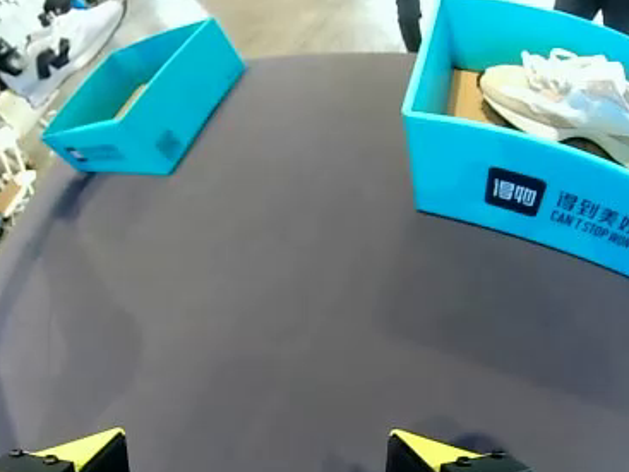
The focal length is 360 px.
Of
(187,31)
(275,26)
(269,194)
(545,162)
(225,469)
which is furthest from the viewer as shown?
(275,26)

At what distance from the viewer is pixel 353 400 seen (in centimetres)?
31.6

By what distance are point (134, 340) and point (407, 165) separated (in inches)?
16.71

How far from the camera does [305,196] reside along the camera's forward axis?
463 mm

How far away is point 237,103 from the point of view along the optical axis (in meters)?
0.630

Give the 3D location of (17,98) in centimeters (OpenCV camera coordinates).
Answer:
(-187.9, -105.6, 168.8)

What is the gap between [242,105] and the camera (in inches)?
24.50

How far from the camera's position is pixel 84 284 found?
0.520m

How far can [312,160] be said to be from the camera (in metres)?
0.493

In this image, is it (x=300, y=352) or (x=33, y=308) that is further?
(x=33, y=308)

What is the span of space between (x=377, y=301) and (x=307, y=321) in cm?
7.7

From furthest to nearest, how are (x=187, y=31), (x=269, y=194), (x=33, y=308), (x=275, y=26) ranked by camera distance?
(x=275, y=26) → (x=187, y=31) → (x=33, y=308) → (x=269, y=194)

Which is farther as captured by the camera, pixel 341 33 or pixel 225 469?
pixel 341 33

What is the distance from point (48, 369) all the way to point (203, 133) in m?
0.498

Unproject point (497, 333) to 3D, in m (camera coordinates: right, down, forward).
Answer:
(0.182, 0.085, 0.310)

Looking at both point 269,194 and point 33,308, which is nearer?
point 269,194

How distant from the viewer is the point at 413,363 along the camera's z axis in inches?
12.59

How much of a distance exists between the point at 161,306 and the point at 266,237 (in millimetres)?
167

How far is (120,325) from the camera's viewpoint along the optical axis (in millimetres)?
447

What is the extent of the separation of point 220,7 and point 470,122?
160.58 inches

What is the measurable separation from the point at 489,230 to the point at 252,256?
281 mm

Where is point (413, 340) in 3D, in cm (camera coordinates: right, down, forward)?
(9.9, 9.7, 33.2)

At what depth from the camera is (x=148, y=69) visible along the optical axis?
0.772m
